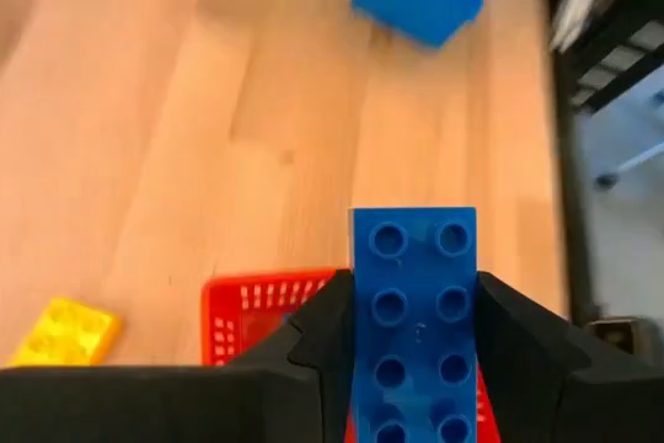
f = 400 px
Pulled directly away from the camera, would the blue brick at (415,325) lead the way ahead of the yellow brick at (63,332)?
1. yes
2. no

2

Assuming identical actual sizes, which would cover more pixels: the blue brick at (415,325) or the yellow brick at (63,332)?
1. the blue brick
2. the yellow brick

1

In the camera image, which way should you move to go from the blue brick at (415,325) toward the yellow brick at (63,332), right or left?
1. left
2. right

1

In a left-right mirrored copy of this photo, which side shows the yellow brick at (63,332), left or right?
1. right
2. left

1

